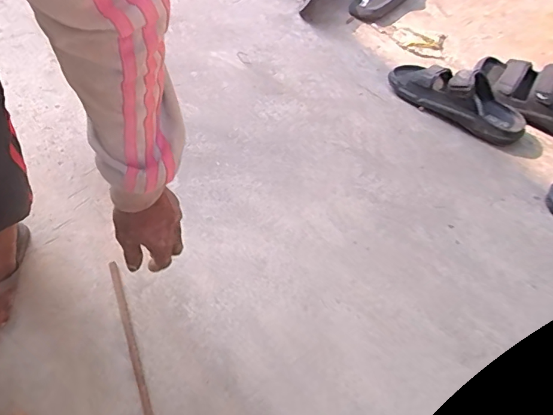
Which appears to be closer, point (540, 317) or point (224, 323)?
point (224, 323)

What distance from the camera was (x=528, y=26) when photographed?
3.946 ft

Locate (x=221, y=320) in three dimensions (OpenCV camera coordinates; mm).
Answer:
(-91, 173, 721)

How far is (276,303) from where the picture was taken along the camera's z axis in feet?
2.458

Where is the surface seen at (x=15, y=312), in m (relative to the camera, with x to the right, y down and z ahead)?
(-0.404, 0.164, 0.657)

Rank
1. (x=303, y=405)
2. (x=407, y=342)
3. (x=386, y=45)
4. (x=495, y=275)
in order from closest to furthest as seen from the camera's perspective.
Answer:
(x=303, y=405)
(x=407, y=342)
(x=495, y=275)
(x=386, y=45)

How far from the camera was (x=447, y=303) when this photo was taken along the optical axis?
0.802 meters

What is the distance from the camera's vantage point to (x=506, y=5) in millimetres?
1234

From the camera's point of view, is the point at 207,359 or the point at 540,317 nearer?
the point at 207,359

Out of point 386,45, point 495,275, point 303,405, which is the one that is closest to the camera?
point 303,405

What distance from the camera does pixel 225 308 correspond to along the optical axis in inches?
28.83

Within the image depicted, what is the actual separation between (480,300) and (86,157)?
725 mm

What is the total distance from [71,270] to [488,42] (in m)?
1.078

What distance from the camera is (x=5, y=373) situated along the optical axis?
2.009 ft

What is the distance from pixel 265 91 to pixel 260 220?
338 mm

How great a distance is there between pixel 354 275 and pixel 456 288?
163 mm

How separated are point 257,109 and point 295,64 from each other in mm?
173

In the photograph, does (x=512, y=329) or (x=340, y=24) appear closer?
(x=512, y=329)

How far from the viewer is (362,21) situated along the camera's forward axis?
3.996 feet

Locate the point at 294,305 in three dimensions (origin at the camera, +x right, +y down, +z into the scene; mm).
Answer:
(19, 152, 752)

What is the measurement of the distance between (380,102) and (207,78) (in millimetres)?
391

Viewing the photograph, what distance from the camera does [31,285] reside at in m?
0.686

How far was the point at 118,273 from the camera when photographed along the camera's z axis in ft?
2.382
